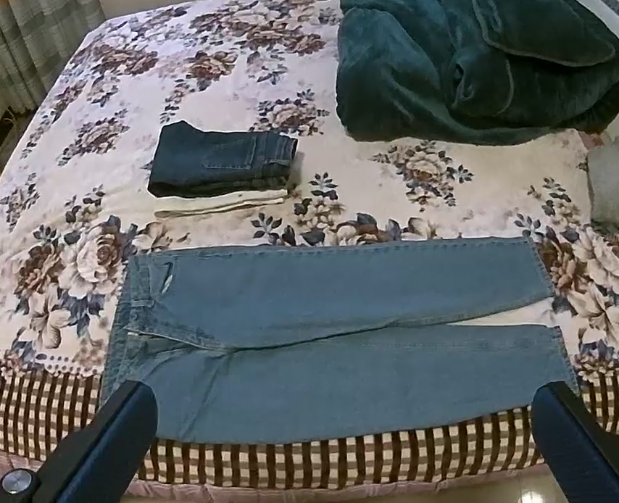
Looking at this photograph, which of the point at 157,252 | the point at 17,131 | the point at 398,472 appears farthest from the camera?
the point at 17,131

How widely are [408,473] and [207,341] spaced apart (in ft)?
1.323

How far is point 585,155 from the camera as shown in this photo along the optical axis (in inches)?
38.65

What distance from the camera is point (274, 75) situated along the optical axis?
1.215 metres

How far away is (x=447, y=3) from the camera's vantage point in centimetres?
101.2

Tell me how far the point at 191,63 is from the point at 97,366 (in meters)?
0.985

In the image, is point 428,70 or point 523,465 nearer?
point 523,465

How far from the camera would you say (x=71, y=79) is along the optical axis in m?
1.366

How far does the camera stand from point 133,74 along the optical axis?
4.260 ft

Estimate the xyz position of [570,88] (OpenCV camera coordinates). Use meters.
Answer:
(0.659, -0.422, 0.937)

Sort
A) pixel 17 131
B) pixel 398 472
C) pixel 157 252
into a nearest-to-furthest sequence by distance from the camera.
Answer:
1. pixel 398 472
2. pixel 157 252
3. pixel 17 131

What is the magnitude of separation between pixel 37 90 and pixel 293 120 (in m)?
1.763

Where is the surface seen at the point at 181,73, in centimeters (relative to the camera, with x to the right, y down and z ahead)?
(-40.5, -55.0, 126.2)

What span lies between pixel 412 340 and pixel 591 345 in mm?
350

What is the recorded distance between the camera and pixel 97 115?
1.185 metres

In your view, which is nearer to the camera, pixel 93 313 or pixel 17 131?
pixel 93 313

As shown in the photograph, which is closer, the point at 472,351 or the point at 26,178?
the point at 472,351

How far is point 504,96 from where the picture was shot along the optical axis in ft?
2.999

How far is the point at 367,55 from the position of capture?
0.982 meters

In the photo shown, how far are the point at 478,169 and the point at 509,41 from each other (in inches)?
12.71

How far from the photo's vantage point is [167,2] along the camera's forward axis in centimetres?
177.3

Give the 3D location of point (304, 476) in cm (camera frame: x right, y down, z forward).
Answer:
(-1.3, 35.3, 63.3)

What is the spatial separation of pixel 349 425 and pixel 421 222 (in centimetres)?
44.2
